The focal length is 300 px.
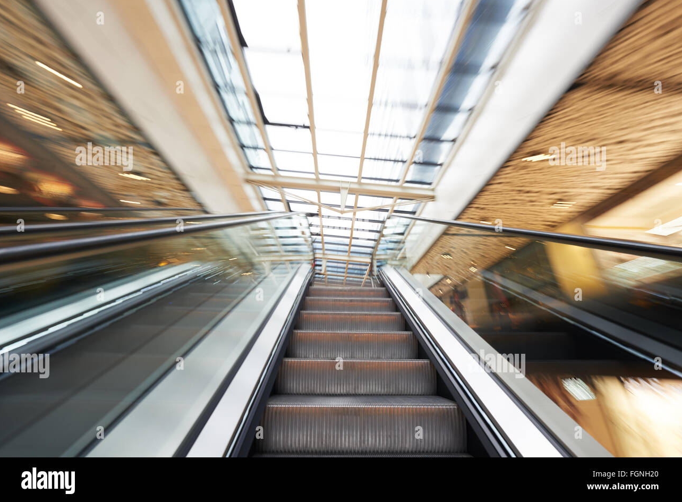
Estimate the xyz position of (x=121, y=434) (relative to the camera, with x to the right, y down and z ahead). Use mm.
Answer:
(-801, 670, 1101)

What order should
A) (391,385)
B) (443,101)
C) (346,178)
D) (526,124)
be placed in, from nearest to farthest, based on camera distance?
(391,385), (526,124), (443,101), (346,178)

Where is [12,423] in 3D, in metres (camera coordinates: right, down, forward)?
(-1.04, 0.55, 0.96)

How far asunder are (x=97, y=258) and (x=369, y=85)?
6.29m

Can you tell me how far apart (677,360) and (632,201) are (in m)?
5.58

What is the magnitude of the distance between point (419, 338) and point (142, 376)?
214cm

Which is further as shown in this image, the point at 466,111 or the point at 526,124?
the point at 466,111

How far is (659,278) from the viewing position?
1.47 m

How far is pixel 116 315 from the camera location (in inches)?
56.5

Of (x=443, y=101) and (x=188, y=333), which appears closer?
(x=188, y=333)

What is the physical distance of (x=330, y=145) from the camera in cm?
842

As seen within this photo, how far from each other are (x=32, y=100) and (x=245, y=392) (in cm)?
467

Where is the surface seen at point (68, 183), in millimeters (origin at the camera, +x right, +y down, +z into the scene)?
(-4163, -1031, 4603)

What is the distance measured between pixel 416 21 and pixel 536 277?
4861mm

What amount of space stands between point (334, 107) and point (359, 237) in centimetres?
837

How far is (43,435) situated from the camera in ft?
3.16

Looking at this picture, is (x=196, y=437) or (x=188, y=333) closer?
(x=196, y=437)

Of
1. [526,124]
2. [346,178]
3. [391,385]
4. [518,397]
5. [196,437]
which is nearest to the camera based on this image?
[196,437]

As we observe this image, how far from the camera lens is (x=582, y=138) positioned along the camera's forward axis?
178 inches

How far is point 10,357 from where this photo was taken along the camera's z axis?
1087 millimetres

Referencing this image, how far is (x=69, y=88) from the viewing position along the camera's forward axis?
167 inches

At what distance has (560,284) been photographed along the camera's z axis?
6.47ft

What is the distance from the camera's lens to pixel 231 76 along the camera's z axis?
641 cm
